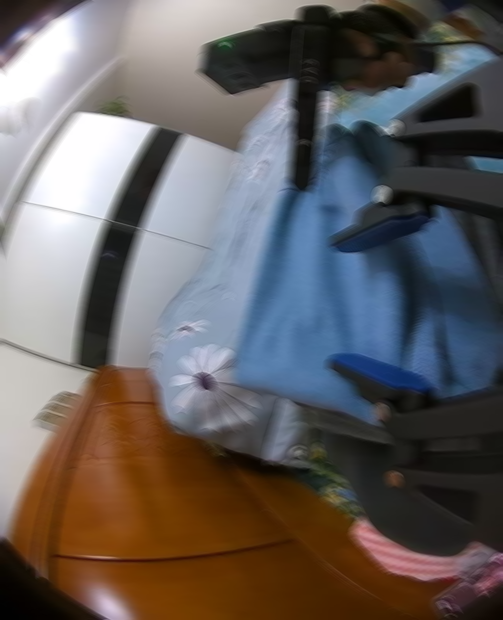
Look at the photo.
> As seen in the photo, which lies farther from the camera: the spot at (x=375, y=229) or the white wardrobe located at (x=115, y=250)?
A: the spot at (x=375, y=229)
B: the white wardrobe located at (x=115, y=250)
B
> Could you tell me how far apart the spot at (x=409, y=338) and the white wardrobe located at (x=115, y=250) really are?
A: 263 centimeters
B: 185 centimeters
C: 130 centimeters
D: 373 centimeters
B
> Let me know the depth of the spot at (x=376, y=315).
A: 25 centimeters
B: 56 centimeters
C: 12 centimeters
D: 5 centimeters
C
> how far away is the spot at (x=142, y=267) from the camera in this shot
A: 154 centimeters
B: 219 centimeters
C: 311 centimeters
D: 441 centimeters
A
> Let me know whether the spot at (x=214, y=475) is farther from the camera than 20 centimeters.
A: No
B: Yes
B
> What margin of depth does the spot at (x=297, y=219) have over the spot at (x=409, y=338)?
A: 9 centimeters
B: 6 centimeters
A
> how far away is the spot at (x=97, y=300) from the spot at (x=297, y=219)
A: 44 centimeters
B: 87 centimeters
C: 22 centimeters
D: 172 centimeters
D
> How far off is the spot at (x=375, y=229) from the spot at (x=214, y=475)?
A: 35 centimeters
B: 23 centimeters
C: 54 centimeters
C
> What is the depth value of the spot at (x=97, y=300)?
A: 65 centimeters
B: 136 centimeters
B
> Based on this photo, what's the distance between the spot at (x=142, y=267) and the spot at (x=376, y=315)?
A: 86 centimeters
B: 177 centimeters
B
